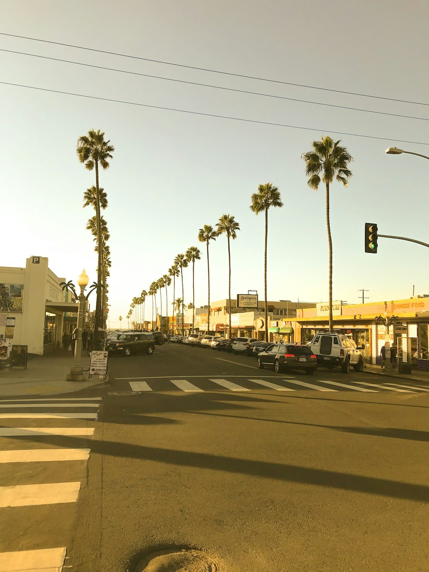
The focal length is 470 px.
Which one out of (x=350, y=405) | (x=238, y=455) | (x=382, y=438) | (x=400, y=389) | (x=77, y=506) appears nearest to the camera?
(x=77, y=506)

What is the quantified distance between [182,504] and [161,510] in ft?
0.95

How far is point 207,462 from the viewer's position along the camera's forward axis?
7.11 metres

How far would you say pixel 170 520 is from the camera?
4.98 m

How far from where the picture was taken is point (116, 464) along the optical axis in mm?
6941

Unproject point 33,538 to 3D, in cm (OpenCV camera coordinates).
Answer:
(-175, 244, 452)

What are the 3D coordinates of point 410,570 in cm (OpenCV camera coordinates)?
(169, 245, 404)

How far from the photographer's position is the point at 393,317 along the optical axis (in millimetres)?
27812

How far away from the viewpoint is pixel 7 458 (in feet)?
23.3

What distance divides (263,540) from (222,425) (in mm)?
5393

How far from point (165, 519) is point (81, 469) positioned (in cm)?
217

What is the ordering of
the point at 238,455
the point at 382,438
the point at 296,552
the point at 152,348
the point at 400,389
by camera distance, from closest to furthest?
the point at 296,552 < the point at 238,455 < the point at 382,438 < the point at 400,389 < the point at 152,348

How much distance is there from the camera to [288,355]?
75.6 ft

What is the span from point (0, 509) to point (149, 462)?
232 centimetres

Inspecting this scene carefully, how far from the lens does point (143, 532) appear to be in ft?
15.4

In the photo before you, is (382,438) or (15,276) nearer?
(382,438)

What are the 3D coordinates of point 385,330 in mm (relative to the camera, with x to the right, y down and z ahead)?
(11073, 2883, 30203)

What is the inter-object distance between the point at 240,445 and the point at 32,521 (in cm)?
405

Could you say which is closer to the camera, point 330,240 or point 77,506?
point 77,506

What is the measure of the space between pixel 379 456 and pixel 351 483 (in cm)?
160

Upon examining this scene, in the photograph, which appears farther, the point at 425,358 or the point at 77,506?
the point at 425,358

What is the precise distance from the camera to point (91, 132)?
4072 centimetres

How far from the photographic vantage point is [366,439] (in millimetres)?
8836
